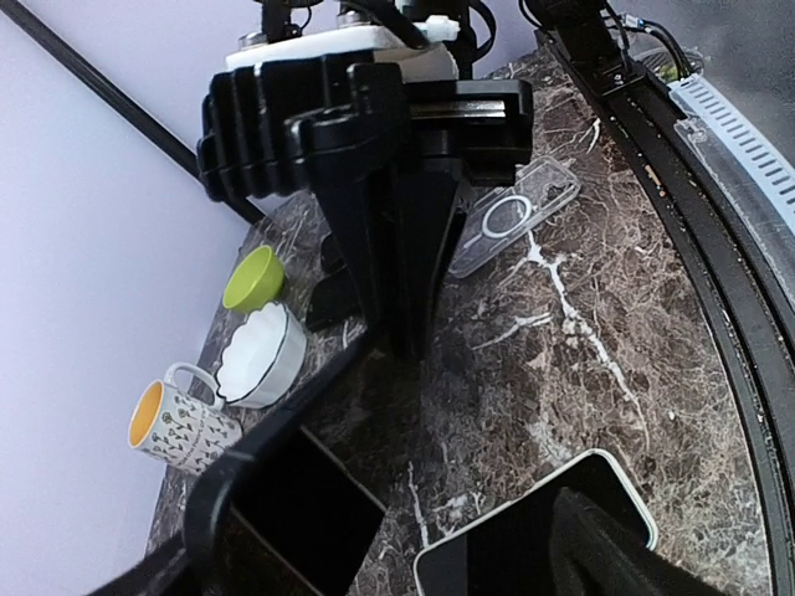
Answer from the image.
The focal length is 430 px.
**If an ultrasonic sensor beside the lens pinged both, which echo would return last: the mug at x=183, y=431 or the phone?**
The mug.

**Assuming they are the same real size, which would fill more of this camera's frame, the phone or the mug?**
The phone.

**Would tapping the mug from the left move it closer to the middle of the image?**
Yes.

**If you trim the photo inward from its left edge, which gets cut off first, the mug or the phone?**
The mug.

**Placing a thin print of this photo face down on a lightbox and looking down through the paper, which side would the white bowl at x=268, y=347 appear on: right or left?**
Right.

